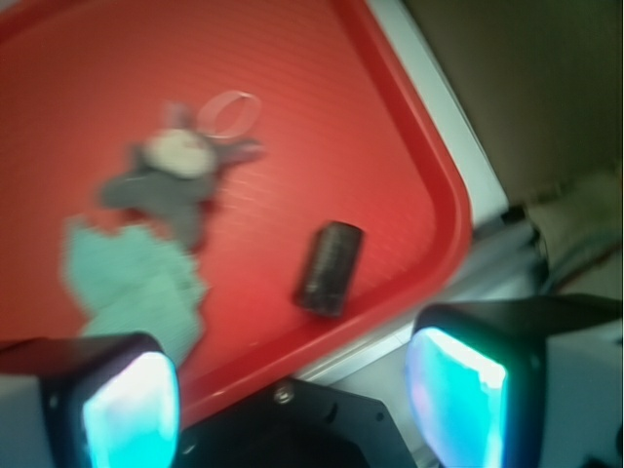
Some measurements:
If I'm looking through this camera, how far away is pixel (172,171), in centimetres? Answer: 19 centimetres.
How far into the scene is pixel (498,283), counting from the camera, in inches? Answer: 9 inches.
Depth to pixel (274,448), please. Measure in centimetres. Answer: 18 centimetres.
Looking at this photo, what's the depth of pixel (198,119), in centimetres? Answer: 22 centimetres.
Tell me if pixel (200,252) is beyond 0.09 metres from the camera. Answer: Yes.
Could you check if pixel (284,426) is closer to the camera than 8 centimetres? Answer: No.
